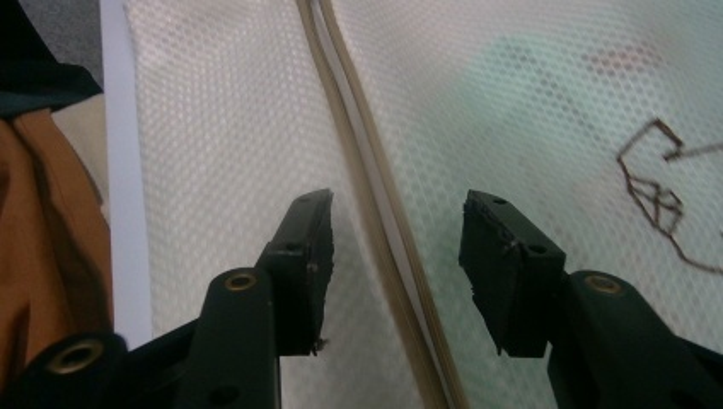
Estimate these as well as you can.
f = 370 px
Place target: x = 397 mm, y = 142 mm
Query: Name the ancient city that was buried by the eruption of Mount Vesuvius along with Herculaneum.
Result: Pompeii
Query: How far is pixel (537, 258) from where the picture was taken in centimeters? A rough figure will do.
Result: 7 cm.
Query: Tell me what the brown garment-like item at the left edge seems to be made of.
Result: It seems to be made of fabric.
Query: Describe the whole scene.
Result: A black two-jaw gripper reaches in from the bottom of the view over a whitish, semi-see-through material with a fine dotted texture. A long tan-edged strip runs between the jaws, and a thin brown tangled line shows on the right. Along the left side there is a white edge, with brown and dark fabric and a grey surface beyond it.
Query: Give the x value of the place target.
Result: The x value of the place target is 397 mm.
Query: Along the viewing direction, how far away is the point located at (374, 213) in centimeters? A rough figure will do.
Result: 13 cm.
Query: What's the camera's distance to pixel (439, 70) in centimeters? A rough figure will do.
Result: 16 cm.
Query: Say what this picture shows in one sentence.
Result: Two black gripper jaws are held open above a pale, textured mesh-like material with a tan-edged strip running across it.
